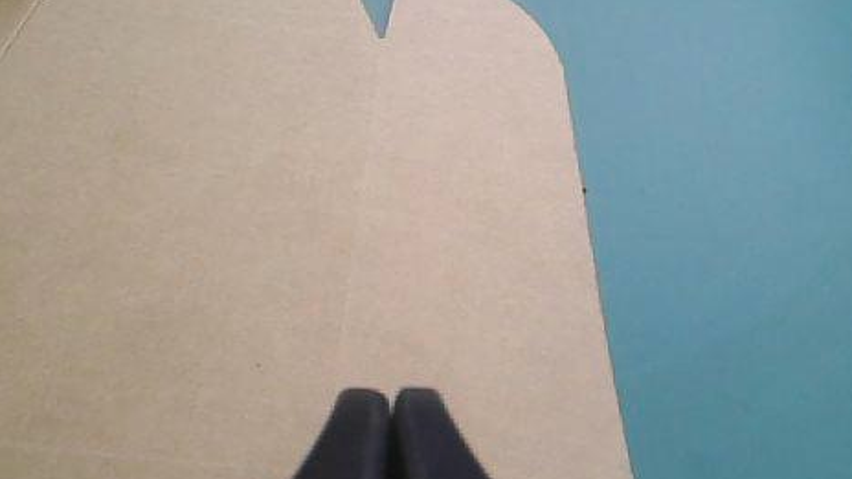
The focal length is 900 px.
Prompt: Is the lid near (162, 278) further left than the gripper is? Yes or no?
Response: yes

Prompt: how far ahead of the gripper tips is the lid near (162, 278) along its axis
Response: 20.6 cm or so.

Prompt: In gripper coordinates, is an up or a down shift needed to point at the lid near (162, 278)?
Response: Move the gripper down.

